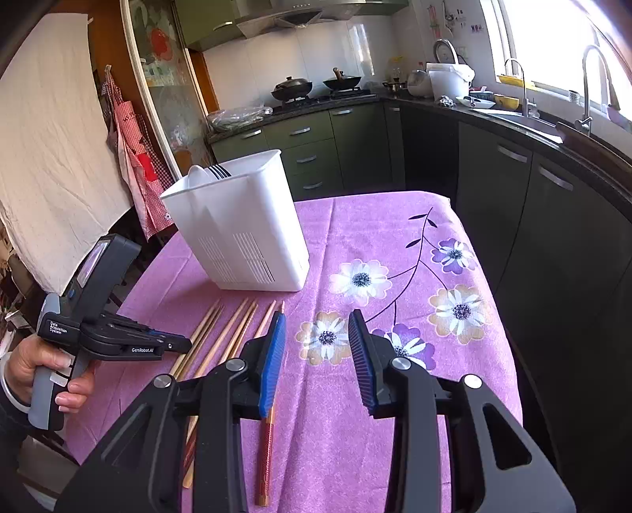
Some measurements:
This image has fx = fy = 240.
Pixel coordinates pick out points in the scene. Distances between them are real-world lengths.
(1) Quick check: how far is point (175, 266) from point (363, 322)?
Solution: 0.425 m.
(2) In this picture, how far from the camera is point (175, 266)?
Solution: 0.415 m.
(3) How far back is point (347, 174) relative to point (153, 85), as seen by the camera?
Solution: 0.944 m.
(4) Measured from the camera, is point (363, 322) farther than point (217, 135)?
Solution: No.
